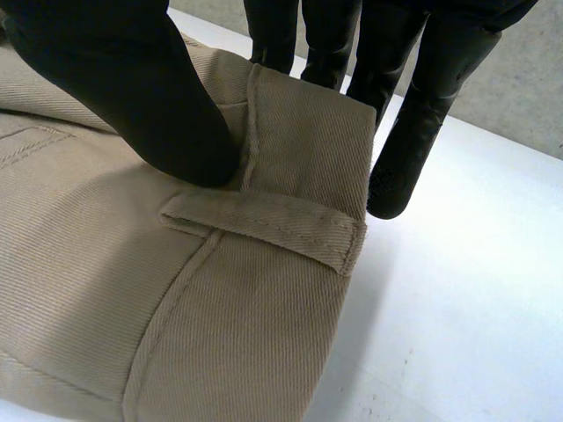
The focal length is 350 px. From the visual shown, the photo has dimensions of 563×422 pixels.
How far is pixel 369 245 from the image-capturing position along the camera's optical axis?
8.62 inches

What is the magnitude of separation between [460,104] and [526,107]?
92 millimetres

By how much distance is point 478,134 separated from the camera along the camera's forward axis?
52.1 cm

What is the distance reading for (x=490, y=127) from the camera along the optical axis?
55.8cm

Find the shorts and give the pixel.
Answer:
[133, 290]

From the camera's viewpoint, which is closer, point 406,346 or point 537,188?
point 406,346

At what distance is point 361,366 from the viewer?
0.150 metres

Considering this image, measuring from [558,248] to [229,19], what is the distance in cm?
67.5

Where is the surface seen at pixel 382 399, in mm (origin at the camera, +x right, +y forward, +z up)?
(42, 141, -78)

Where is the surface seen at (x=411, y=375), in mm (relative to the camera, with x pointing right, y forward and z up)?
(58, 151, -74)

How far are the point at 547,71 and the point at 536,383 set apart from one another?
0.515m

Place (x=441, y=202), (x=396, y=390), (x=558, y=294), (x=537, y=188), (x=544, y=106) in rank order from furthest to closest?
(x=544, y=106) → (x=537, y=188) → (x=441, y=202) → (x=558, y=294) → (x=396, y=390)

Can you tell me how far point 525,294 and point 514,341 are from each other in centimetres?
4.7

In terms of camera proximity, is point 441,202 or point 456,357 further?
point 441,202

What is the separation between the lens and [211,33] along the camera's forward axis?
647 mm

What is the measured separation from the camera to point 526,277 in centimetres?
22.5

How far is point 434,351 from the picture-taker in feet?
0.537

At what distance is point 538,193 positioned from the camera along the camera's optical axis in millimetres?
370
